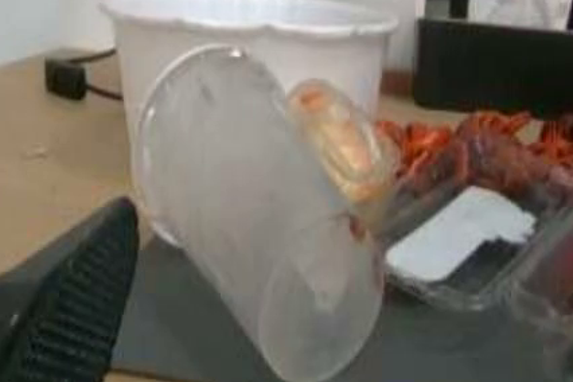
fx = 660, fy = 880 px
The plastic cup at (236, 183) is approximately 6.8 cm in width.
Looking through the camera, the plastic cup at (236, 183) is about 26.9 cm away.
